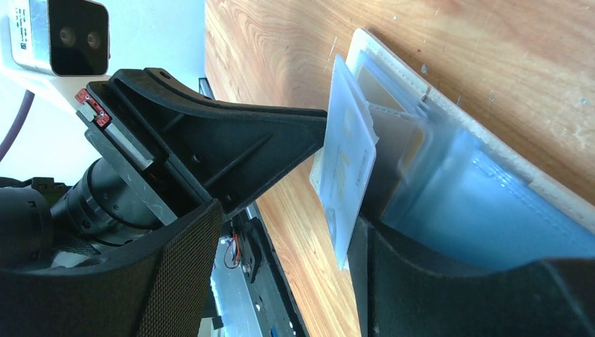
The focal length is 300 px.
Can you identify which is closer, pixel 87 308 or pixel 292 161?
pixel 87 308

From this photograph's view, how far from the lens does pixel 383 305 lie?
0.266 feet

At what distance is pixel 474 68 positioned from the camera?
100mm

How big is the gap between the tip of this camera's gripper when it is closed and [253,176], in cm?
3.5

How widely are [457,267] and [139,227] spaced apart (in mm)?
180

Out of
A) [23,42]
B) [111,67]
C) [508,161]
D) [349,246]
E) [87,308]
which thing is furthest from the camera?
[111,67]

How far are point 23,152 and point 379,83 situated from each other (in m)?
0.691

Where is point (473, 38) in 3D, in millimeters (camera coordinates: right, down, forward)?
(59, -42, 99)

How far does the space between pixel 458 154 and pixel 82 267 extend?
116 mm

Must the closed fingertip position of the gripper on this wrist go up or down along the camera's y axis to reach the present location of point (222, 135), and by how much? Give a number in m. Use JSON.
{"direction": "up", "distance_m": 0.037}

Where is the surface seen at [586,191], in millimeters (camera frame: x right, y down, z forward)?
(76, 6, 78)

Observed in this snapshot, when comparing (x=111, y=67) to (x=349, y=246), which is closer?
(x=349, y=246)

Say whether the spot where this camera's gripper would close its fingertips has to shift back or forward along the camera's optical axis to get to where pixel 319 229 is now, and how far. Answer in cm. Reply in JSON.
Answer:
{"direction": "forward", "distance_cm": 6.9}

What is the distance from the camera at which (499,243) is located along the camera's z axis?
0.095 m

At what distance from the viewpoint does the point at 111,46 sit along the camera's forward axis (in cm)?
50.2

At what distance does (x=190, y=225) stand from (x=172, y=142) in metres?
0.077

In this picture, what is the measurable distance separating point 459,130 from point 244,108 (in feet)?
0.364

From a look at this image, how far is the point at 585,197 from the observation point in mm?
78

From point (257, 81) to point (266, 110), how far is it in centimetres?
14.1

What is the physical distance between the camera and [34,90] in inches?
6.52

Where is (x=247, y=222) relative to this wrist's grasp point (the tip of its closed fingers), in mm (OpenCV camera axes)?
(-55, 51, 238)

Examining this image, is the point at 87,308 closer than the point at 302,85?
Yes

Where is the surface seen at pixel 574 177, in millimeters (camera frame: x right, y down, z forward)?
(74, 3, 79)

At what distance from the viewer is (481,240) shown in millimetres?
100

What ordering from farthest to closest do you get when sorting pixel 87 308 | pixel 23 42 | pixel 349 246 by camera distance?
1. pixel 23 42
2. pixel 349 246
3. pixel 87 308

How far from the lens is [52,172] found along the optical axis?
0.610 metres

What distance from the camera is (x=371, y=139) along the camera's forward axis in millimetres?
102
